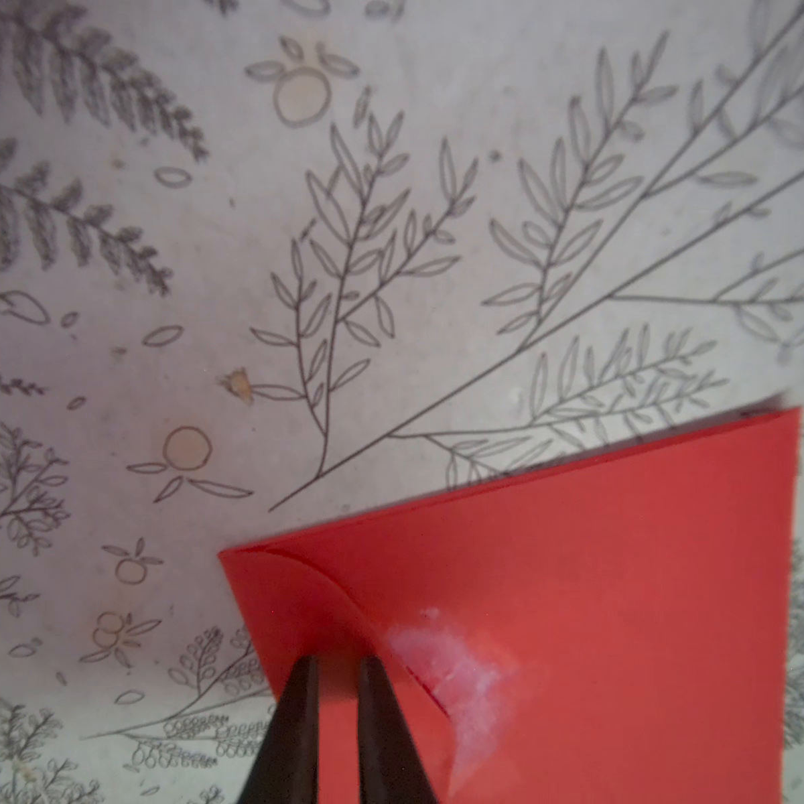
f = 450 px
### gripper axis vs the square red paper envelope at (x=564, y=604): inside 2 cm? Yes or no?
No.

